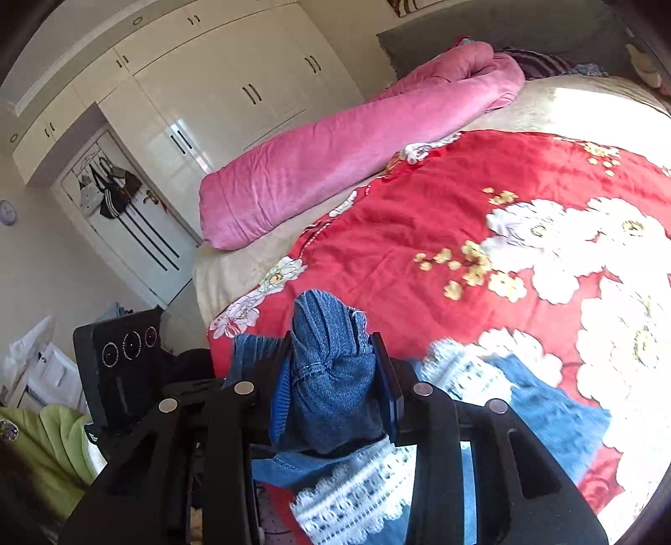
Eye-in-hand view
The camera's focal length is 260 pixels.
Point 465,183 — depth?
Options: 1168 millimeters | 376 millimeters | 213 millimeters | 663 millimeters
376 millimeters
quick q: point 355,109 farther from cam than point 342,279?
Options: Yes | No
Yes
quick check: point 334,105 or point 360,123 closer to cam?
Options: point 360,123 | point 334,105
point 360,123
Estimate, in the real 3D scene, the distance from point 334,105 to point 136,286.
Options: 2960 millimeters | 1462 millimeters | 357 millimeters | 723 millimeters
2960 millimeters
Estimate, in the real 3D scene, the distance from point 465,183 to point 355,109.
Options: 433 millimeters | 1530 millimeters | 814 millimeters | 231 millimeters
433 millimeters
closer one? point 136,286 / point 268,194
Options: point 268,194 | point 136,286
point 268,194
